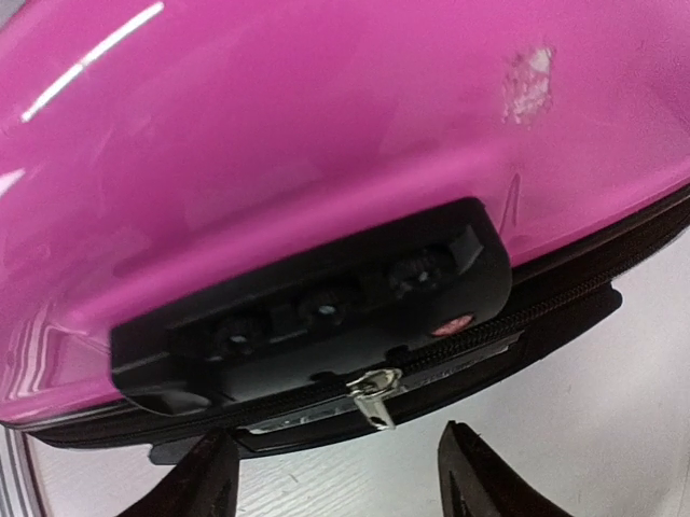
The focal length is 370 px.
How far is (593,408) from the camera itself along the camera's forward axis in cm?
18.1

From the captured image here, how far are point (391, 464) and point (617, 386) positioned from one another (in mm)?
153

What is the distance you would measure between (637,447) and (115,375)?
0.271 metres

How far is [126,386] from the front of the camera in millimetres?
64

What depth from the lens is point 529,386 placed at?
0.651 feet

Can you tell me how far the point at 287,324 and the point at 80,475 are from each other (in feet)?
1.033

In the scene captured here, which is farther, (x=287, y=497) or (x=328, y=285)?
(x=287, y=497)

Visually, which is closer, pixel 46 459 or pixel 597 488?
pixel 597 488

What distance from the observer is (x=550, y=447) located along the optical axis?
0.584 feet

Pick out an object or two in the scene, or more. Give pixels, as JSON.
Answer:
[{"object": "black combination lock", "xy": [323, 312]}]

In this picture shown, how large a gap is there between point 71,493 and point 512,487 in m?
0.344

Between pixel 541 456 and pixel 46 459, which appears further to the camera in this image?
pixel 46 459

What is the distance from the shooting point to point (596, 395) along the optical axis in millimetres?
183

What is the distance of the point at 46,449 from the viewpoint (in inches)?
9.44

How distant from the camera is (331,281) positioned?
0.202ft

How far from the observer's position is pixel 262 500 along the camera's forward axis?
199 mm

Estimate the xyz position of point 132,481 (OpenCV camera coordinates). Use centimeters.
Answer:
(-15.6, 16.9, 21.7)

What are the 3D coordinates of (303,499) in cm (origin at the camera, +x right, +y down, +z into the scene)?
(-2.1, 14.7, 19.5)
